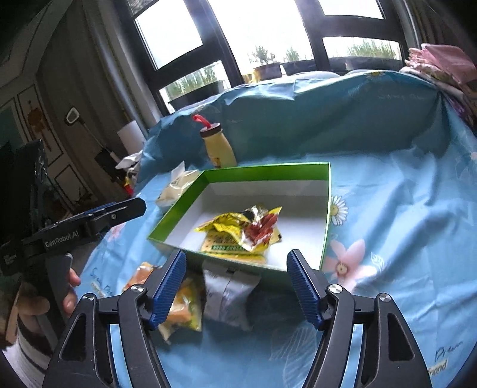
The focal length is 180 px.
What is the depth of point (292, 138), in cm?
47.3
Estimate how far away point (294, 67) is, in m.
0.914
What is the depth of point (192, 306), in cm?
21.2
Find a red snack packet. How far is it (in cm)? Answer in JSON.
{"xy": [262, 228], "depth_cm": 25.6}
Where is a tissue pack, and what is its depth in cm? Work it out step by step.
Location: (179, 185)
Edge pixels: (157, 205), (188, 170)
Size in pixels = sqrt((188 - 157)^2 + (205 - 170)^2) = 47 px
Physical size ≈ 12.1 cm
Distance = focal length * physical size / size in pixels = 180 * 12.1 / 47 = 46.3 cm
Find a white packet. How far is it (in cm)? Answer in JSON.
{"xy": [230, 295], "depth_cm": 18.0}
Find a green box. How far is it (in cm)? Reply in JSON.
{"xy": [268, 169], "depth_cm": 33.4}
